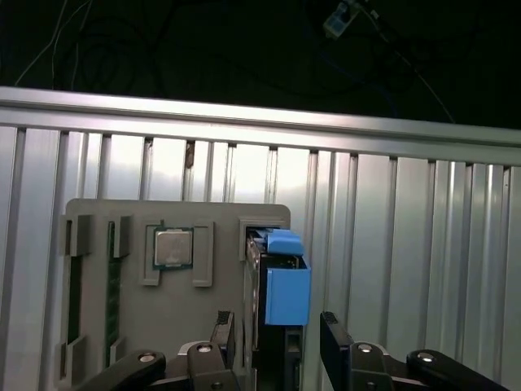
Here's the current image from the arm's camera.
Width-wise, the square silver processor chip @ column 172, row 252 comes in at 3.2 centimetres.
